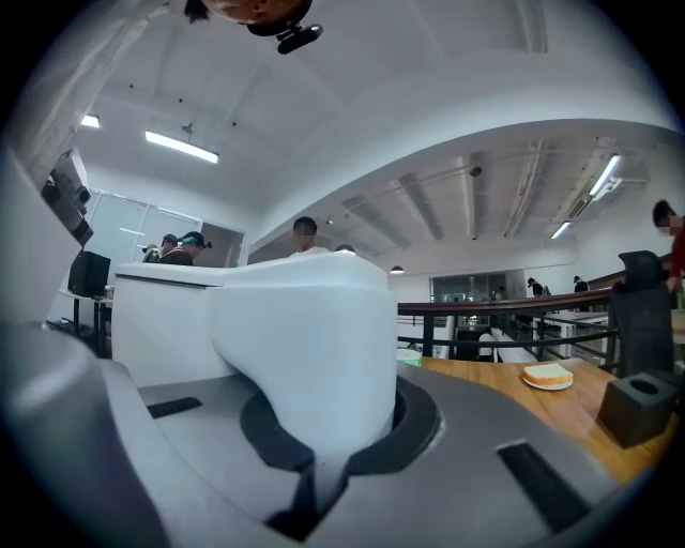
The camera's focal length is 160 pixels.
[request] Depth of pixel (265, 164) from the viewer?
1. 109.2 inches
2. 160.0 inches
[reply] 1.
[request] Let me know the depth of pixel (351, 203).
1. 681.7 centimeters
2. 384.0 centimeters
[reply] 2.
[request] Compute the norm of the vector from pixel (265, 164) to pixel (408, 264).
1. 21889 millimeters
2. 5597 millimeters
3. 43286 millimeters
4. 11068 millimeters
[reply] 2.
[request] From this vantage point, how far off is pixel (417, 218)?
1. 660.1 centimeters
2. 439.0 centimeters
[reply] 2.
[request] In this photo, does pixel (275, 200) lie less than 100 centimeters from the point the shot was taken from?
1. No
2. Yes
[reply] 1.
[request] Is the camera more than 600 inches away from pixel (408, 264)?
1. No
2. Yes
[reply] 1.
